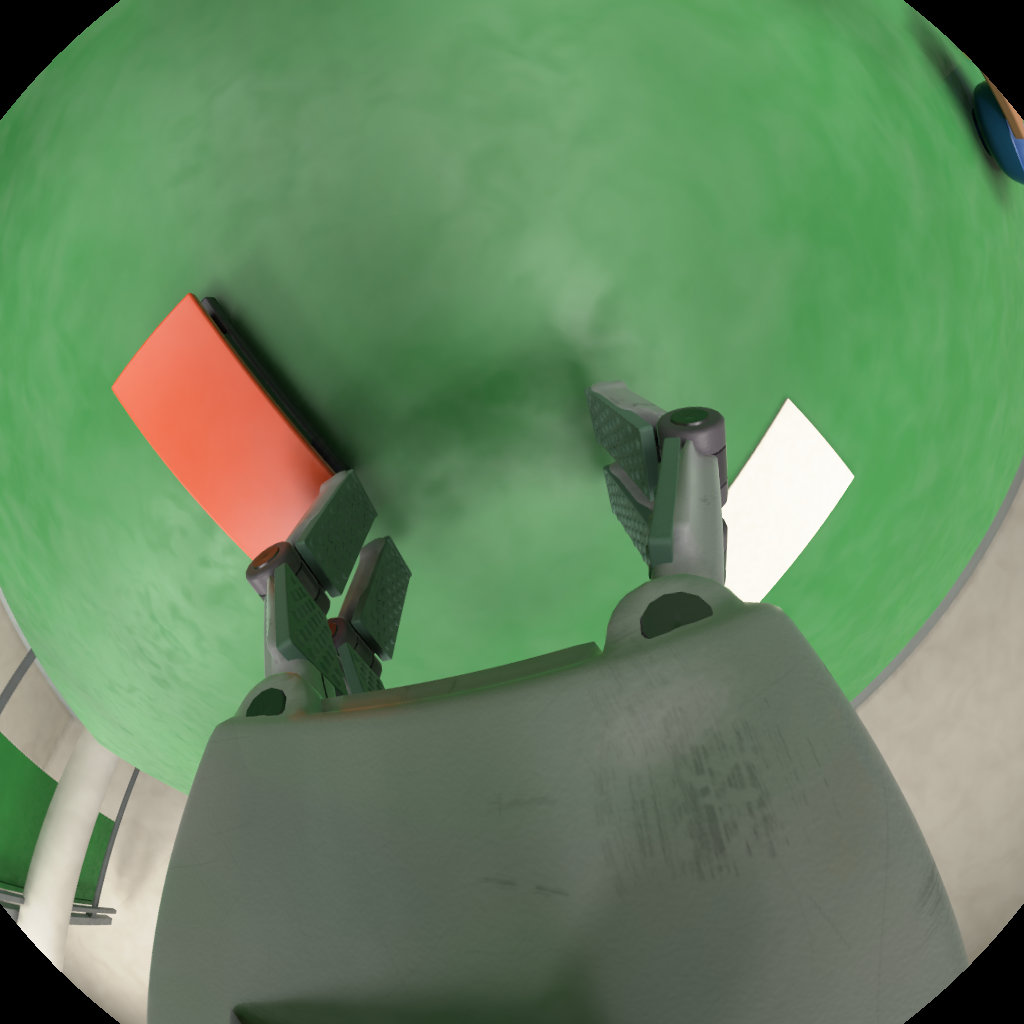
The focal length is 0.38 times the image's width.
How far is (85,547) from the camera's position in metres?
0.157

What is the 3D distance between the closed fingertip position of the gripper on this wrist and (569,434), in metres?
0.049

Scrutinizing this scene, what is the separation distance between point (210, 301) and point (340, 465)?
0.090 m

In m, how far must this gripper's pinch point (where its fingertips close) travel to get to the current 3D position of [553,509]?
0.049

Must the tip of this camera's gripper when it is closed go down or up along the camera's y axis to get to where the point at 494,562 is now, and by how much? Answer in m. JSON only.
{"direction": "down", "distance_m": 0.026}

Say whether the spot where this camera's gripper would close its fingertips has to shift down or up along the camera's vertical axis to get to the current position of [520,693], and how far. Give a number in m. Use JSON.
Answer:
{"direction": "down", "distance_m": 0.020}

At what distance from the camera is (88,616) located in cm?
19.0

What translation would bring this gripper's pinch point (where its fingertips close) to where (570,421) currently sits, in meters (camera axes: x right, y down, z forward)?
(0.031, -0.034, 0.021)

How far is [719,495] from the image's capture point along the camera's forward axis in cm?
6.3

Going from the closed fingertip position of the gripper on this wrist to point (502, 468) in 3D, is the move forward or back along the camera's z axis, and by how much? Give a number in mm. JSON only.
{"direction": "forward", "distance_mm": 30}

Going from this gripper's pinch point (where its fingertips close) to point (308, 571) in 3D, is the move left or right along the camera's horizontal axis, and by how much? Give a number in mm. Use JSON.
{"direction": "left", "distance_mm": 47}

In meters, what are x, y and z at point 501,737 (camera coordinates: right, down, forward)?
(-0.001, 0.020, 0.031)

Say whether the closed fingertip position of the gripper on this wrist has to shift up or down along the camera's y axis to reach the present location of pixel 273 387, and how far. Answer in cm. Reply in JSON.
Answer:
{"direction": "up", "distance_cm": 4.5}

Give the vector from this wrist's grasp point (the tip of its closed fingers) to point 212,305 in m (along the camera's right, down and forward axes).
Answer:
(-0.108, -0.078, -0.025)

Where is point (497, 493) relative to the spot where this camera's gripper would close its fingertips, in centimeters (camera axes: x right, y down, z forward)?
(0.2, -0.5, 3.5)

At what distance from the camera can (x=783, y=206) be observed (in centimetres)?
10.2

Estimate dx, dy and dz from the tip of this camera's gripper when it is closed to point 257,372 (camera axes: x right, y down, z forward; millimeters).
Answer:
(-89, -50, -10)

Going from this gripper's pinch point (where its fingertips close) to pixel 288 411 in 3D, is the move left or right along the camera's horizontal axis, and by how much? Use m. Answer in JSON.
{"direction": "left", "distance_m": 0.077}
